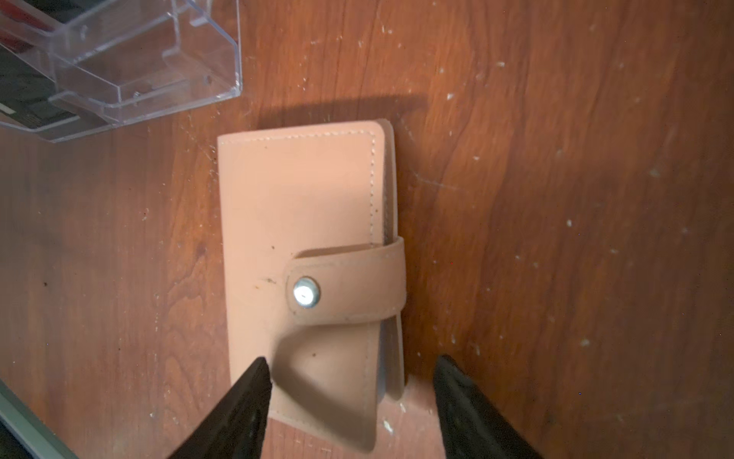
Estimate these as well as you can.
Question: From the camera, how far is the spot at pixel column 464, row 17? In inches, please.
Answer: That's 3.5 inches.

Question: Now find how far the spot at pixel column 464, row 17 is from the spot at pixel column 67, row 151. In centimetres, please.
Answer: ~28.5 centimetres

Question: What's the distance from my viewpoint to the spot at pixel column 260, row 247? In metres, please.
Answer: Maybe 0.099 metres.

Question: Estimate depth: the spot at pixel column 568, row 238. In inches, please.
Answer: The camera is 3.3 inches from the spot at pixel column 568, row 238.

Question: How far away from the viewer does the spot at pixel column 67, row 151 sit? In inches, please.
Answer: Its depth is about 7.9 inches.

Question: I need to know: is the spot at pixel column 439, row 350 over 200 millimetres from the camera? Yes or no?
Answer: No.

